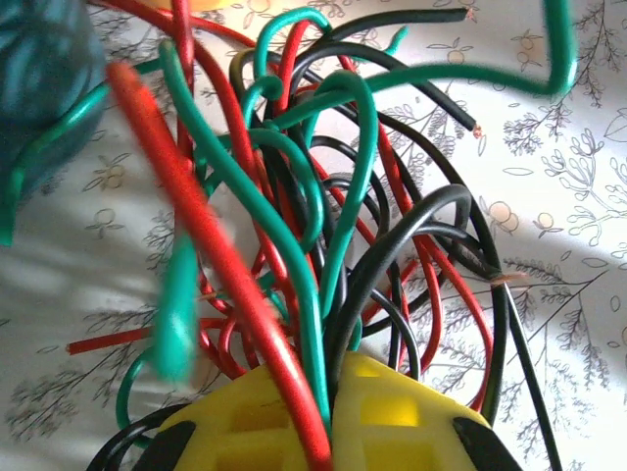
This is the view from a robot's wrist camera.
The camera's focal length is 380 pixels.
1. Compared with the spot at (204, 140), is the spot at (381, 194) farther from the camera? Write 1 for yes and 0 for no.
1
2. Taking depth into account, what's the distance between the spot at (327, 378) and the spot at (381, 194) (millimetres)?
76mm
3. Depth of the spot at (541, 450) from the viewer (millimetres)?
129mm
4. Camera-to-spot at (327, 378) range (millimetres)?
73mm
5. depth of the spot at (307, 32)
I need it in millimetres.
161mm
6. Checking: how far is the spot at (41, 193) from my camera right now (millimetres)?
126mm
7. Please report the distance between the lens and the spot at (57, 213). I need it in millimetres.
125mm
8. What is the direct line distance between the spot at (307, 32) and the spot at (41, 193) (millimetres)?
118mm
